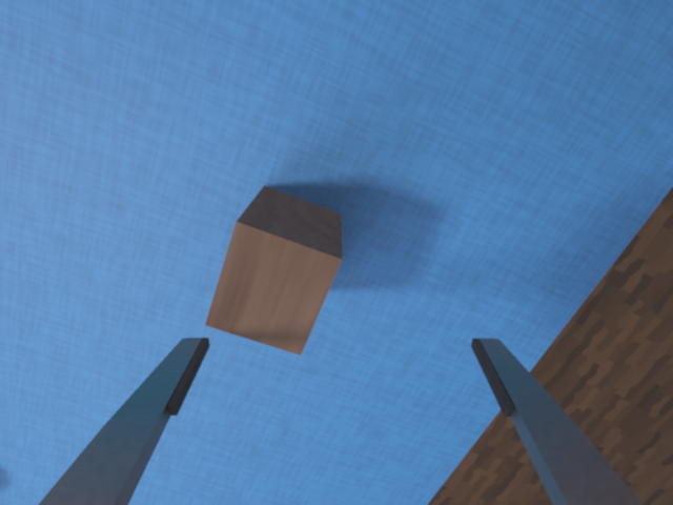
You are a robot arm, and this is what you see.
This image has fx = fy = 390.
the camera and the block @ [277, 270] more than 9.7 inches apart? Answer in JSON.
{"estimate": false}
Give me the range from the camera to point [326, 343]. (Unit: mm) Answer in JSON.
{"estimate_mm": 208}
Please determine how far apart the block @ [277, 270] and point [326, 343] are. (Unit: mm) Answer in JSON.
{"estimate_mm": 87}
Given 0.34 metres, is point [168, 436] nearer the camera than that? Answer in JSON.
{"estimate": true}
